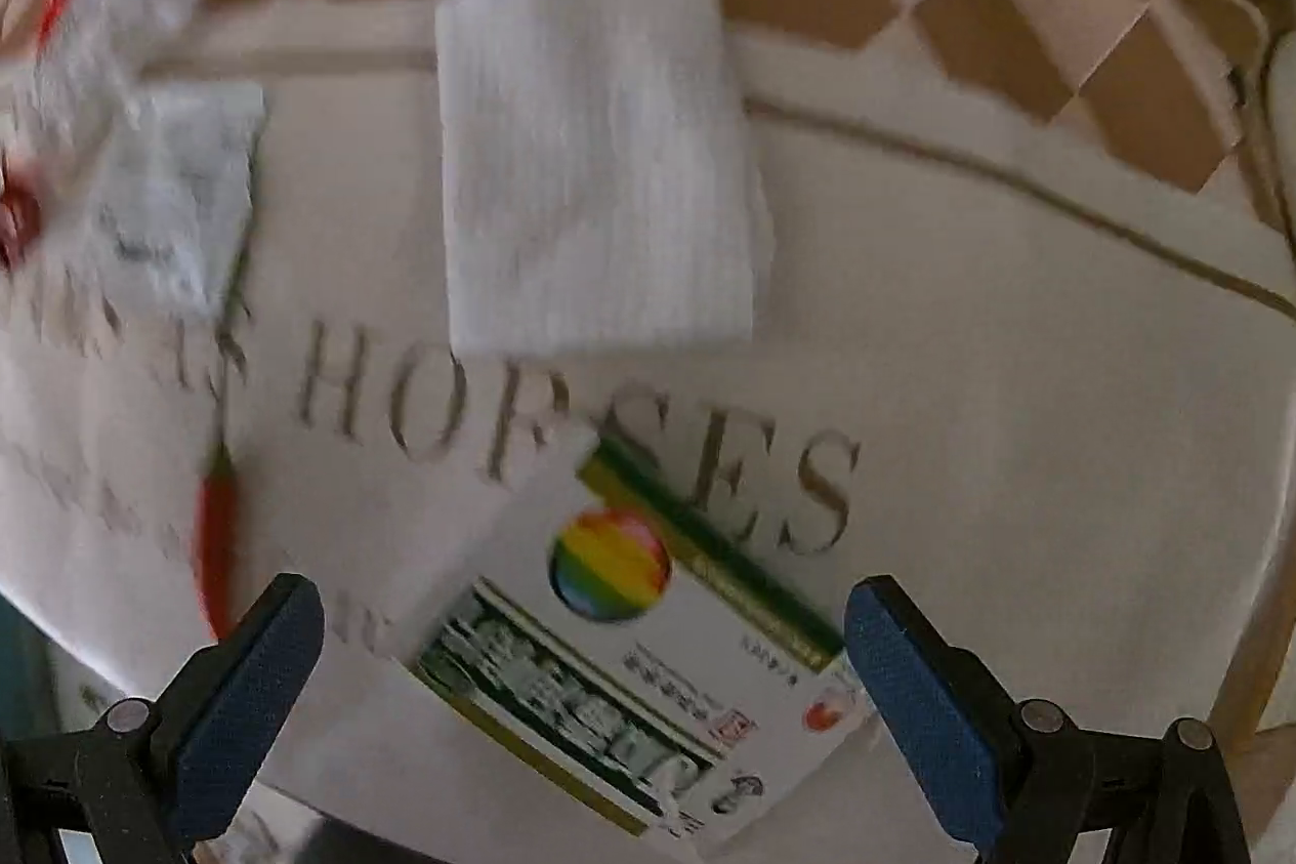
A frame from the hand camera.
Question: Say the depth of the red chilli. Tell me briefly.
Answer: Its depth is about 167 millimetres.

Question: Planning a pinch grasp on the rainbow circle: how wide is it? Tell me briefly.
Answer: Best guess: 27 millimetres.

Question: From this vantage point, how far off is the littered bench at pixel [1049, 422]? Tell me briefly.
Answer: That's 132 millimetres.

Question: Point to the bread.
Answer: This photo doesn't show any bread.

